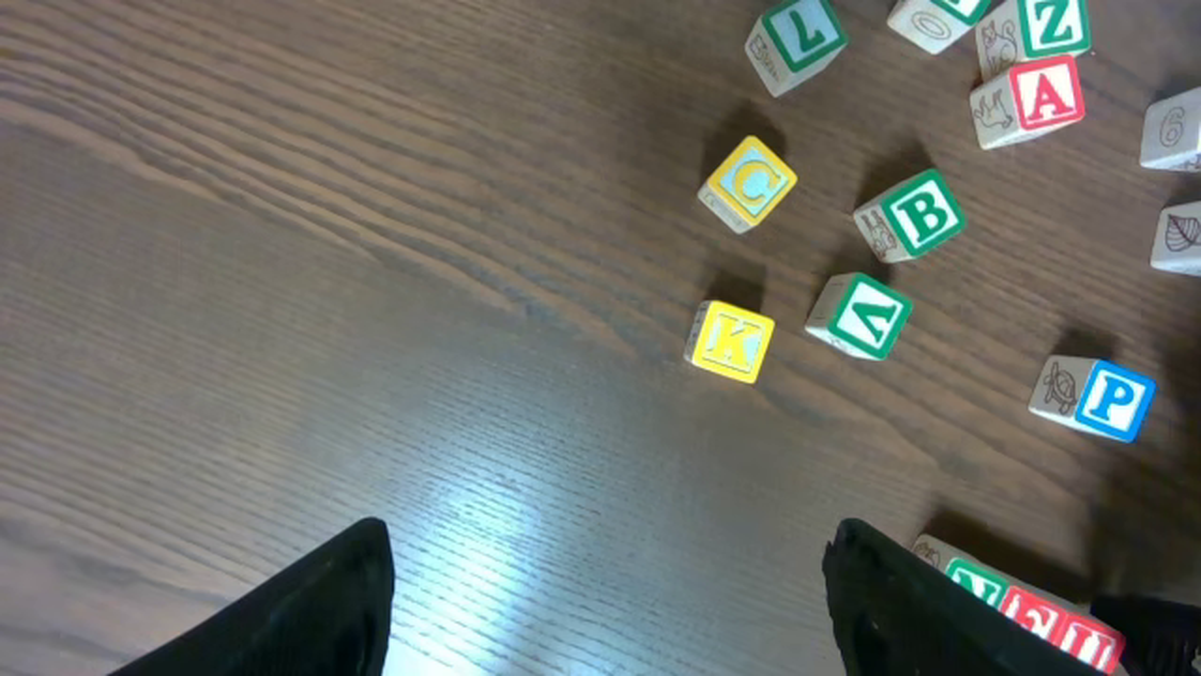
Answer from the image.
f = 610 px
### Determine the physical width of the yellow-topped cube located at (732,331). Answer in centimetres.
3.3 cm.

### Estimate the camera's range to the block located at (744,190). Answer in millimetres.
267 mm.

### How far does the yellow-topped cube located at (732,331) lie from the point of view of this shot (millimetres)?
269 mm.

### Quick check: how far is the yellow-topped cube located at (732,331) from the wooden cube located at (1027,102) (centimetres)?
16.5 cm.

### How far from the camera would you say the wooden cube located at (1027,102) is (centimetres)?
26.6 cm.

